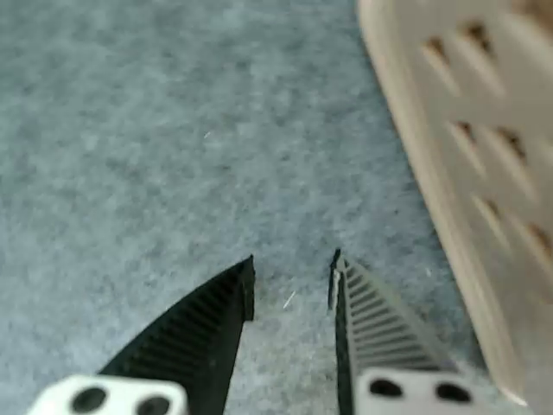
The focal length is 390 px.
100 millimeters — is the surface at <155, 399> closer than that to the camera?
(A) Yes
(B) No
A
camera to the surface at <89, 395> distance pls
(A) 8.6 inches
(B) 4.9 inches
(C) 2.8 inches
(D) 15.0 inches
C
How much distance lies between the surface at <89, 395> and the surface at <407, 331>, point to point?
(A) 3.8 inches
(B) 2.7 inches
B
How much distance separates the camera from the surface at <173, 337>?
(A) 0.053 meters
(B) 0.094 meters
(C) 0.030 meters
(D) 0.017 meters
B
